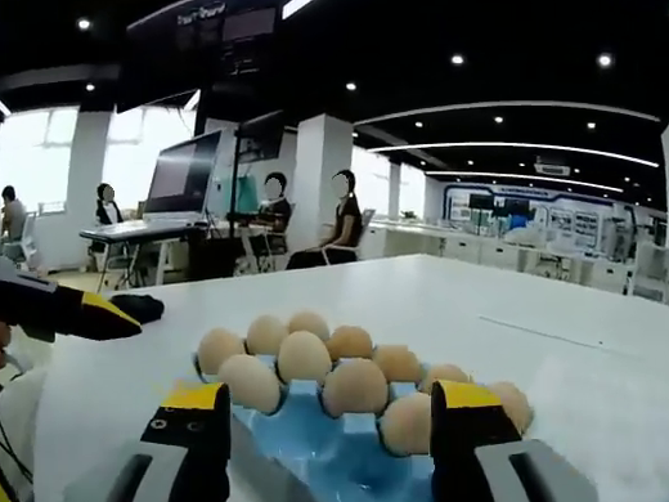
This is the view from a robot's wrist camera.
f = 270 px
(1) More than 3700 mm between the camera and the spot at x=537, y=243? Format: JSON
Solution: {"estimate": false}
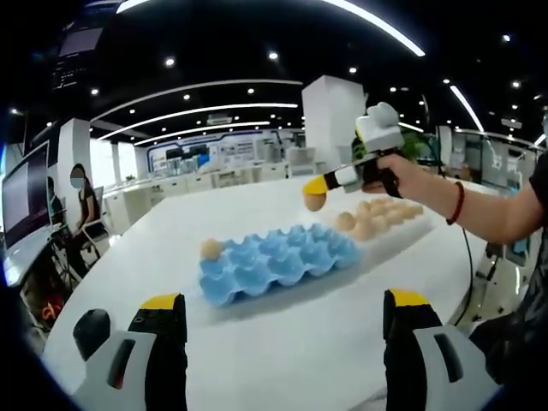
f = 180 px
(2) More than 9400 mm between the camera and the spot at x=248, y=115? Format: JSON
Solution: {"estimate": false}
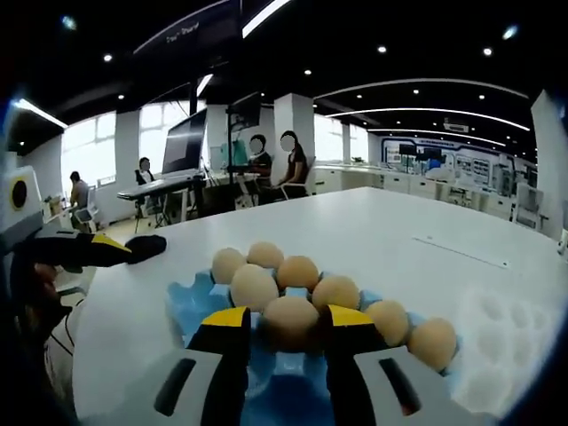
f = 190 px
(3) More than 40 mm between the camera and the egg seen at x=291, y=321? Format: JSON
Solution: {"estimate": true}
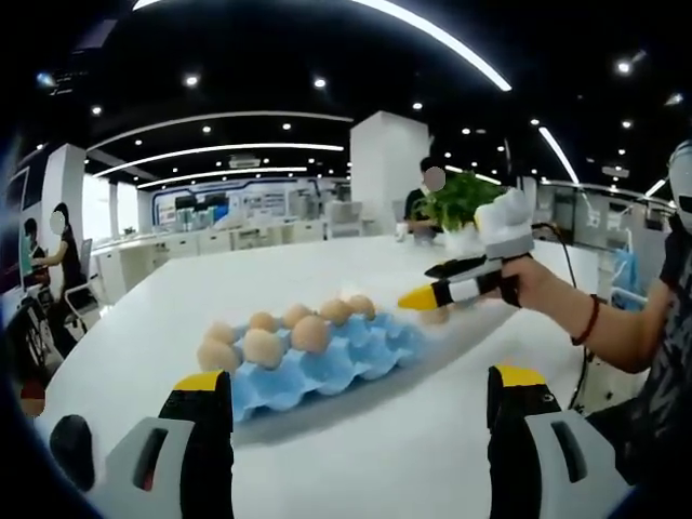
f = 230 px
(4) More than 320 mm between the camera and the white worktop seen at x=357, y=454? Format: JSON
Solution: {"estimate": false}
